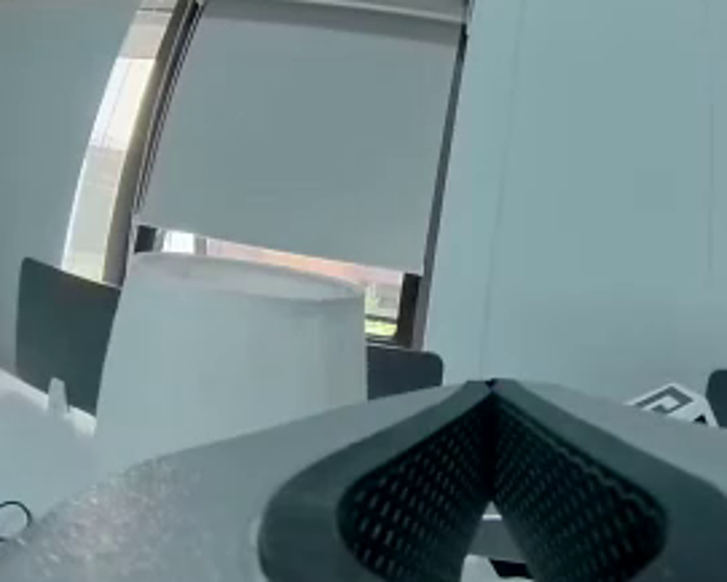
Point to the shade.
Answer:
(224, 350)

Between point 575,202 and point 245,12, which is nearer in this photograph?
point 575,202

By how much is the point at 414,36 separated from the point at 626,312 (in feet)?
2.60

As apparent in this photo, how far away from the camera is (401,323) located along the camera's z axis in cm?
96.3

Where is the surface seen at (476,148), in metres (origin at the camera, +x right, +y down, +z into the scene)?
(0.205, -0.268, 0.716)

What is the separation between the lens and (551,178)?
692mm

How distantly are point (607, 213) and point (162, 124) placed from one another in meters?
1.13

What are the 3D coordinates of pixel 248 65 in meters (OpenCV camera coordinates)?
(-0.323, -0.544, 0.957)

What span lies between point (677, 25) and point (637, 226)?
501 millimetres

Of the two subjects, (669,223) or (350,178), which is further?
(350,178)

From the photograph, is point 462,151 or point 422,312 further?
point 422,312

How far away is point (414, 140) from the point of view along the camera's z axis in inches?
34.22

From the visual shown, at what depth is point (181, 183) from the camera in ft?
3.39

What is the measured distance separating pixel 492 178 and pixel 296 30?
0.64 meters

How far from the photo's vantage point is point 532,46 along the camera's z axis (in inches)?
26.15

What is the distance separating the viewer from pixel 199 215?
1029mm

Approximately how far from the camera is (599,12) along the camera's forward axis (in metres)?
0.62

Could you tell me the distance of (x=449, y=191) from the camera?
2.418 feet
